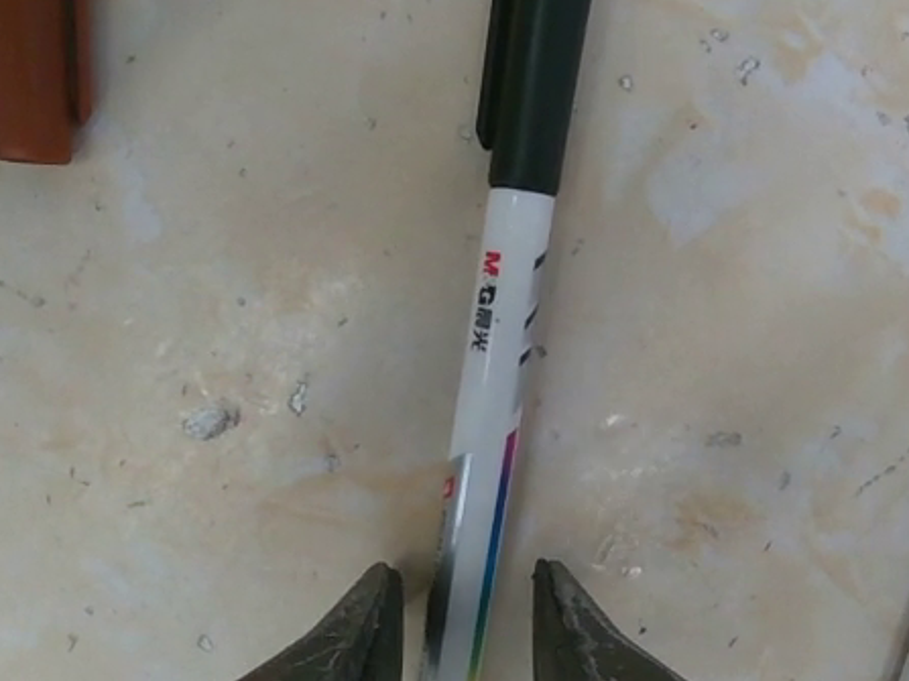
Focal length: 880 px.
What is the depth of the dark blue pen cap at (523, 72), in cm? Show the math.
Actual size ≈ 1.4 cm
Edges: (485, 67), (576, 81)
Size in pixels = √((576 − 485)² + (81 − 67)²) = 92 px
Distance from the camera = focal length × actual size ÷ size in pixels = 880 × 1.4 ÷ 92 = 13.4 cm
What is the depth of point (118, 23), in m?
0.130
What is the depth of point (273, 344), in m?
0.141
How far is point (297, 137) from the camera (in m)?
0.135
